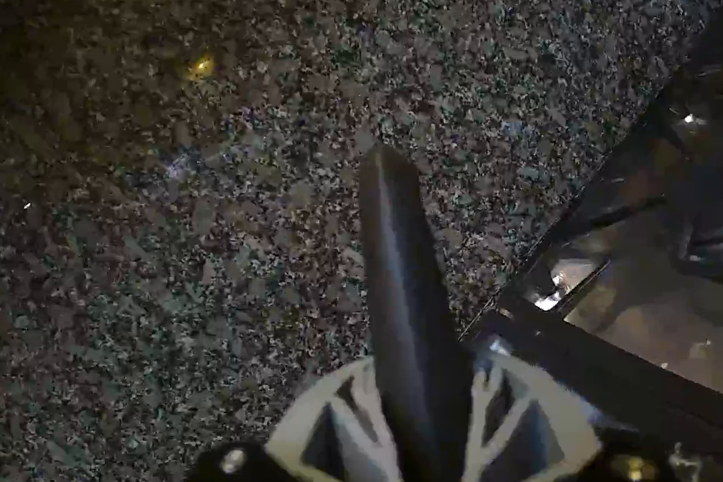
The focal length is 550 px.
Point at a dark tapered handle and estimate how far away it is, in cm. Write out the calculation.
Position in the image: (398, 254)
Edges: (371, 351), (455, 326)
Span in the image = sqrt((455 - 371)**2 + (351 - 326)**2) = 88 px
True span ~ 1.7 cm
Distance from the camera = focal length * true span / span in the image = 550 * 1.7 / 88 = 10.6 cm
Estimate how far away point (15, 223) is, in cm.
38.0
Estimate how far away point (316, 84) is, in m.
0.452
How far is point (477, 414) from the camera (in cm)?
9.6
